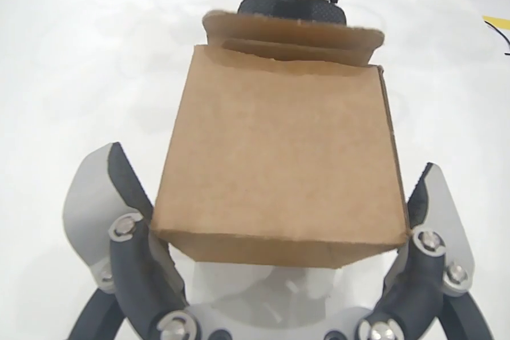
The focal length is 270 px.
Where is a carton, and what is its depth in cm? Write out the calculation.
Position in the image: (279, 154)
Edge pixels: (173, 132), (396, 157)
Apparent size = √((396 − 173)² + (157 − 132)²) = 224 px
True size ≈ 8.1 cm
Distance = focal length × true size / apparent size = 270 × 8.1 / 224 = 9.8 cm
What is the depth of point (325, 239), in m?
0.08
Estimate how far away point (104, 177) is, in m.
0.09
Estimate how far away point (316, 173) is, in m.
0.09
